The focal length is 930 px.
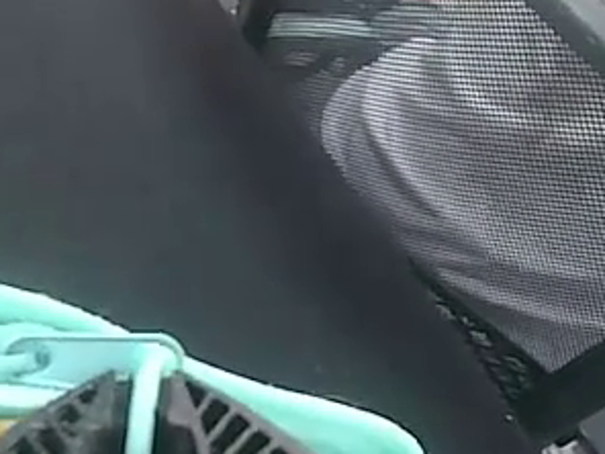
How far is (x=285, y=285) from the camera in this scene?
1.665 feet

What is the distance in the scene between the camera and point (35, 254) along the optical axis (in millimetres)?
425

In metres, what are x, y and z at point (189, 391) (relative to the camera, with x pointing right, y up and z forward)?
(-0.015, -0.022, 0.125)

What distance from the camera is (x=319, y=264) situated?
0.536 meters

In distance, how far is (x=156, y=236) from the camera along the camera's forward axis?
47.7 centimetres

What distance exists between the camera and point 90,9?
57.4 cm

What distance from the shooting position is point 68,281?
0.425 m

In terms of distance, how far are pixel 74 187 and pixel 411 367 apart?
0.210m

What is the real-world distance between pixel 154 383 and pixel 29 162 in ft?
1.173

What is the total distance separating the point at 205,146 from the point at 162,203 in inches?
2.58

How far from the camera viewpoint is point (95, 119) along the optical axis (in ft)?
1.673

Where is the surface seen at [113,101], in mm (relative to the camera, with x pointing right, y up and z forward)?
(-109, 72, 528)

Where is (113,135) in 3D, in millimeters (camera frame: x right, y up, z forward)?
(-105, 51, 509)

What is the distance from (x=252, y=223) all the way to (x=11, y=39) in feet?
0.560

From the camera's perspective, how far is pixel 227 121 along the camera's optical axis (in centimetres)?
57.6

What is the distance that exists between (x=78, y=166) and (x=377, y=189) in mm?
307

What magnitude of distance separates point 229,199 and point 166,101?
0.077 m

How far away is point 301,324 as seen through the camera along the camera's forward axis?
0.495 meters
